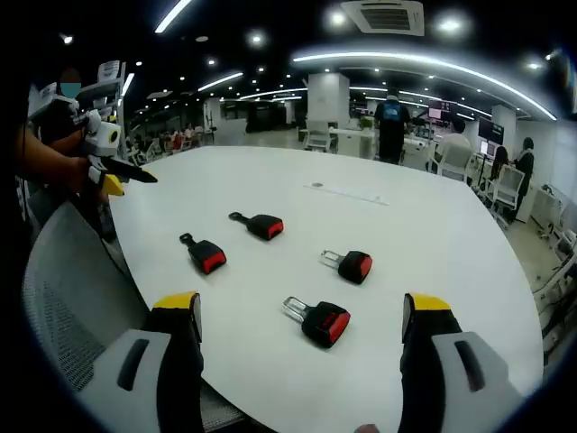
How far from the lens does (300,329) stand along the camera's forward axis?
0.212 metres

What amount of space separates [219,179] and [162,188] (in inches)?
11.43

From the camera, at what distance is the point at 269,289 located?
27.5cm

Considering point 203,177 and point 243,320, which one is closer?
point 243,320

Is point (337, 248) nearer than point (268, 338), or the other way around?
point (268, 338)

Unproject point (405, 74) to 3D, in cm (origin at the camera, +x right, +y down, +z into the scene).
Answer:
(307.4, -389.7, 352.4)

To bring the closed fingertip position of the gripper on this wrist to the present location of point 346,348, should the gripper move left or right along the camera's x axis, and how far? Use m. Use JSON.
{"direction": "right", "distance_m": 0.059}

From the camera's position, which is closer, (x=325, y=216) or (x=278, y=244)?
(x=278, y=244)

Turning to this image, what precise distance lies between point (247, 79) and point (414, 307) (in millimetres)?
7062

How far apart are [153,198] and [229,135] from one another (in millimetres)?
1395

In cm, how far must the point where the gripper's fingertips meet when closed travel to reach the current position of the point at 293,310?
13.3

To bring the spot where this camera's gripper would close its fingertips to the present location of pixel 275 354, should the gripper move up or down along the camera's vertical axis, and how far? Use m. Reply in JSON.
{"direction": "down", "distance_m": 0.100}

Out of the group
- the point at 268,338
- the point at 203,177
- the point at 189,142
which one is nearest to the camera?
the point at 268,338

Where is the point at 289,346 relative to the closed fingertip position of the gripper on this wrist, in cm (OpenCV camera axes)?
(-0.9, 9.5, 6.4)

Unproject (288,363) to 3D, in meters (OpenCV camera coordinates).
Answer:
(-0.007, 0.167, 0.170)

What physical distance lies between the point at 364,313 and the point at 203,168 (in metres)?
1.088

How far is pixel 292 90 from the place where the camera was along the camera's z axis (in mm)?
5495

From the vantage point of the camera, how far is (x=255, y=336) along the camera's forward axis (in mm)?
202

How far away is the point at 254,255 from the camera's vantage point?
1.134 feet

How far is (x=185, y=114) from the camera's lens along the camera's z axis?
552.4cm

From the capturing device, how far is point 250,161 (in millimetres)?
1065

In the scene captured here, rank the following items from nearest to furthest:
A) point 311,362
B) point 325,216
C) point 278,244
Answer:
1. point 311,362
2. point 278,244
3. point 325,216

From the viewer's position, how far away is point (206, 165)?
106.4cm

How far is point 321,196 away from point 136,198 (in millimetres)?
790

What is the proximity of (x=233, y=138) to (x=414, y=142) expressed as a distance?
2.616m

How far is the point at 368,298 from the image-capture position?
0.250m

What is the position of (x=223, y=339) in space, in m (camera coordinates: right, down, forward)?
(-0.089, 0.156, 0.192)
